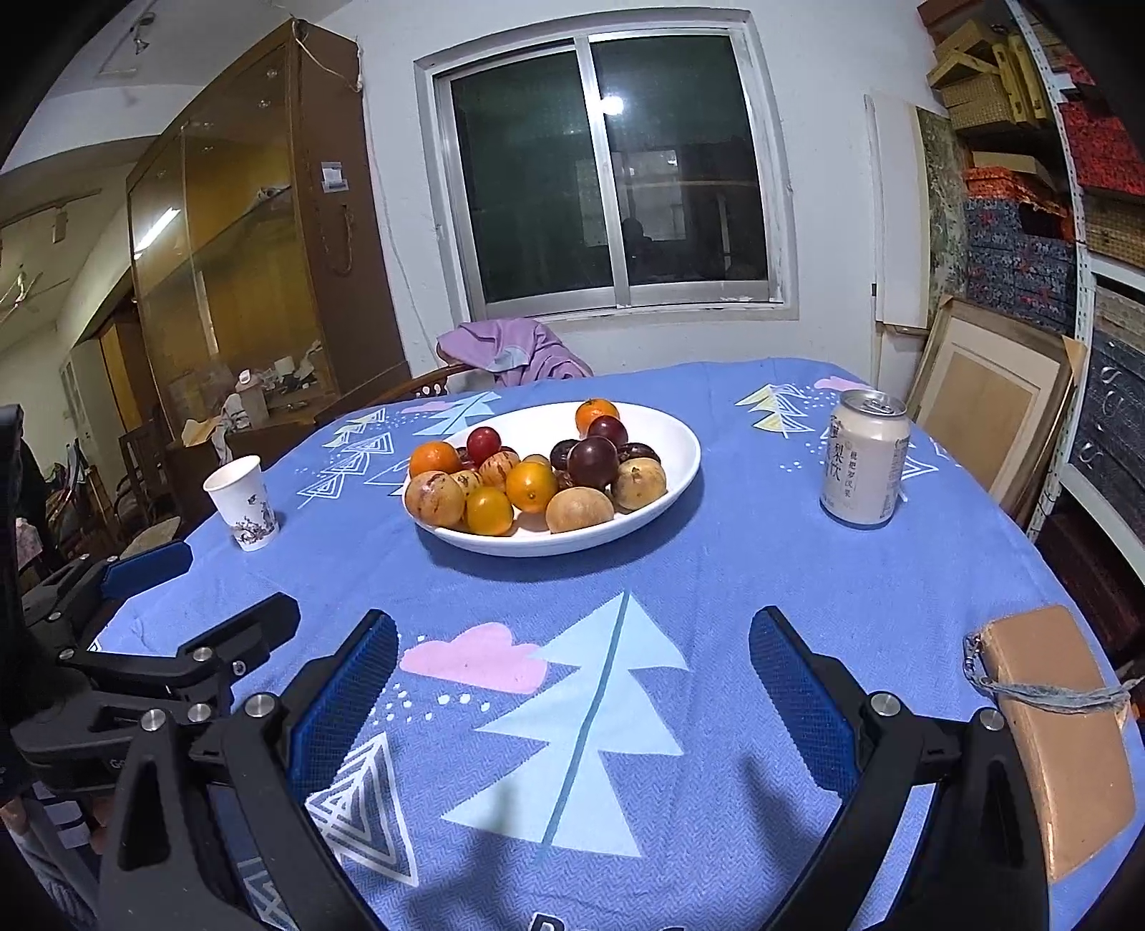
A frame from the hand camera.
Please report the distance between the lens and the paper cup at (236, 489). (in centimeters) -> Looks like 34 centimeters.
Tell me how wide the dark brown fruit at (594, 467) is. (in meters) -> Around 0.04 meters, I'd say.
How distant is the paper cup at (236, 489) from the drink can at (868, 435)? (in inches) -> Best guess: 21 inches.
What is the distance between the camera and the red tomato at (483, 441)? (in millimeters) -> 372 millimeters.
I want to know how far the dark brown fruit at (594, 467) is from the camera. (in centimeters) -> The depth is 31 centimeters.
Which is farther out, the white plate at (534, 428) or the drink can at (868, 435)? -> The white plate is deeper.
